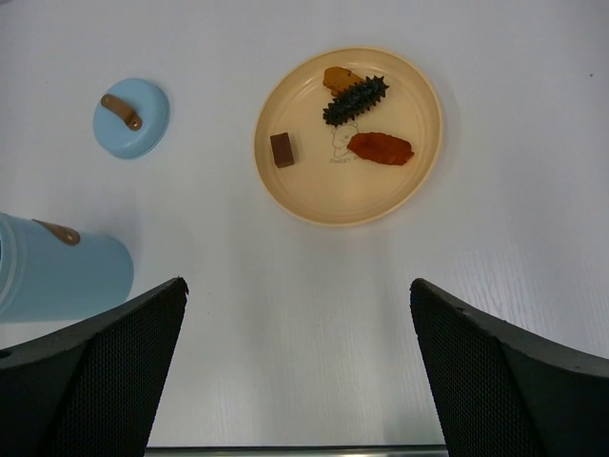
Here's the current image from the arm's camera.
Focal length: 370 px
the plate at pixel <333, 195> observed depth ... 40.2 cm
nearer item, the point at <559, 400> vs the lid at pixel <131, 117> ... the point at <559, 400>
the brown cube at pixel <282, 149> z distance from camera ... 41.5 cm
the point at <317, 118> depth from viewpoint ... 42.4 cm
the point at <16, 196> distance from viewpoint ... 54.4 cm
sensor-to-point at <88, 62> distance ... 55.8 cm
